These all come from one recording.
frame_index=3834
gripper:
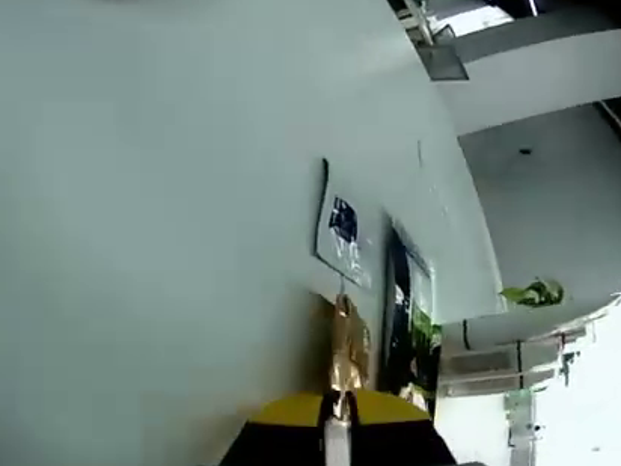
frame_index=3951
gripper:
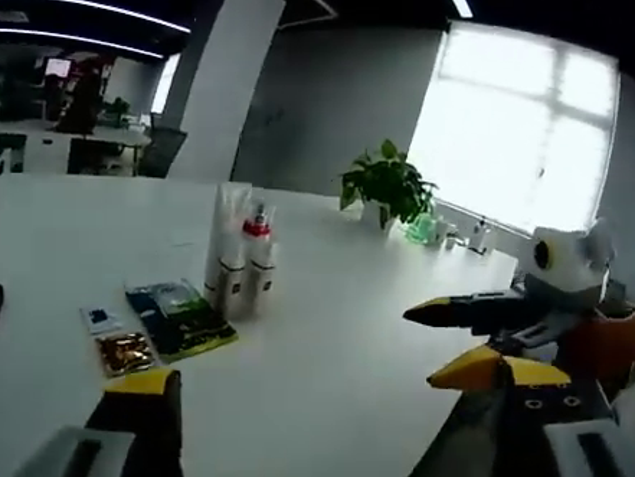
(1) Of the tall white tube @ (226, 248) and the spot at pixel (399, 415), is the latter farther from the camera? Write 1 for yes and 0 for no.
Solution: 0
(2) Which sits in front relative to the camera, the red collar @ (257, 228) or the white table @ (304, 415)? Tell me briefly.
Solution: Looks like the white table.
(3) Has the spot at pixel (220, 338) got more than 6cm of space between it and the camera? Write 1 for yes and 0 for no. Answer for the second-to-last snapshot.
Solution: 1
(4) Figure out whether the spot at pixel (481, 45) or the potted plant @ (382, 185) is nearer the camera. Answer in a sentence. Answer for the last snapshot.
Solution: The potted plant @ (382, 185) sits closer.
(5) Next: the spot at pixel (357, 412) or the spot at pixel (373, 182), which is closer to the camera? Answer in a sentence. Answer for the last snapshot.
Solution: The spot at pixel (357, 412) is the nearer one.
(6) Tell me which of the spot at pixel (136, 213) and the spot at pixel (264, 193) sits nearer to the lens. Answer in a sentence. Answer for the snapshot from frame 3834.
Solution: The spot at pixel (136, 213) sits closer.
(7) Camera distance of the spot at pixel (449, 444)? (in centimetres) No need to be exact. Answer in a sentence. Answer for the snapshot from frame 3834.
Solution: I'd estimate 27cm.
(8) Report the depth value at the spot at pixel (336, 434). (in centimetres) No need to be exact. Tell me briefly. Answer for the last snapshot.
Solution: 27cm, roughly.
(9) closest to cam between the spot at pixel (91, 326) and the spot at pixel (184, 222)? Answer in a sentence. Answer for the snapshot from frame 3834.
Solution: The spot at pixel (91, 326) is closer to the camera.
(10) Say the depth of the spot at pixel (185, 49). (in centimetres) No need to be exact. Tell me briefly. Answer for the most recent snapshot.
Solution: Estimated at 264cm.
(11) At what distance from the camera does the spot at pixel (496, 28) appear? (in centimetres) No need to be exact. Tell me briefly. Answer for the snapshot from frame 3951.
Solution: Approximately 195cm.
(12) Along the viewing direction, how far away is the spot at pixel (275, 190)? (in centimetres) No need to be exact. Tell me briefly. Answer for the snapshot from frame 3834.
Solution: Roughly 14cm.
